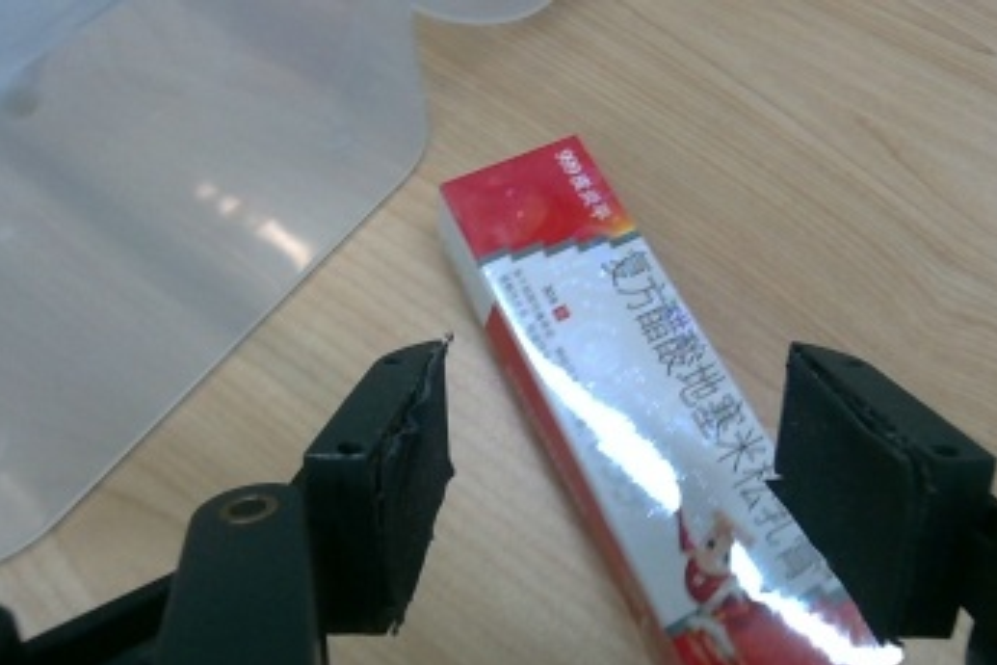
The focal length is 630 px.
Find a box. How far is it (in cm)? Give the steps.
Pixel: (657, 438)
Opposite edges: (569, 488), (735, 388)
Size in pixels = sqrt((735 - 569)**2 + (488 - 388)**2) = 194 px
Physical size ~ 4.3 cm
Distance = focal length * physical size / size in pixels = 630 * 4.3 / 194 = 14.0 cm
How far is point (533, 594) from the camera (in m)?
0.144
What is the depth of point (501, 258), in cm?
14.9
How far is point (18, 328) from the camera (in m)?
0.162
